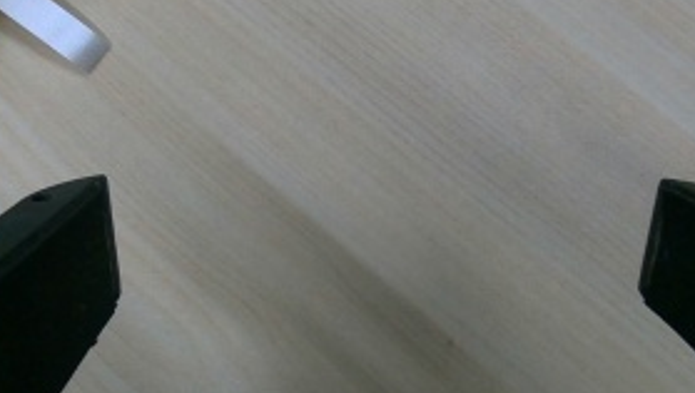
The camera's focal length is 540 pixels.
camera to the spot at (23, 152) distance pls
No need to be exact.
The depth of the spot at (23, 152) is 14 cm.
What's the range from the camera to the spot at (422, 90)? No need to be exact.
Relative to the camera, the spot at (422, 90) sits at a depth of 14 cm.
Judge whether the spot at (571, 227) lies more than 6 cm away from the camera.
Yes
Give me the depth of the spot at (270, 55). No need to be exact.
Looking through the camera, the spot at (270, 55) is about 14 cm away.
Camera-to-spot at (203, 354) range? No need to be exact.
In camera coordinates, the spot at (203, 354) has a depth of 14 cm.
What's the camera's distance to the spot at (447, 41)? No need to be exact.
Looking through the camera, the spot at (447, 41) is about 14 cm away.
